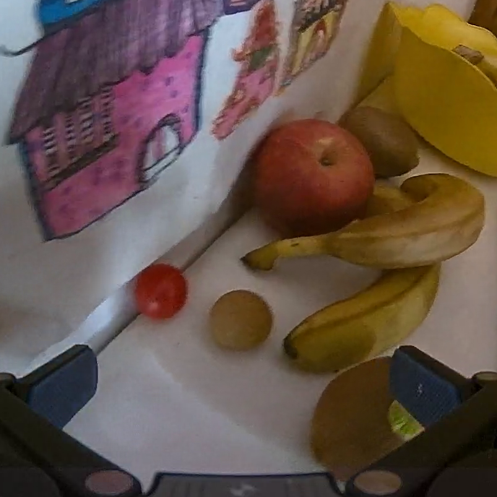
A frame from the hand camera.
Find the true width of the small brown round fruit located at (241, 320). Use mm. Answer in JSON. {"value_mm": 30}
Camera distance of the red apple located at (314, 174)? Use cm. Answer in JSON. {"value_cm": 24.4}
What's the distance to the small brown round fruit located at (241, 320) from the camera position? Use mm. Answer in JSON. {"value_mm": 204}
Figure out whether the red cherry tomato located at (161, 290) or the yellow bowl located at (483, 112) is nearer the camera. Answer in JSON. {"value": "red cherry tomato"}
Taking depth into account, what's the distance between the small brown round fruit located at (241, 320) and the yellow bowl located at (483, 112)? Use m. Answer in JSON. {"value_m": 0.258}
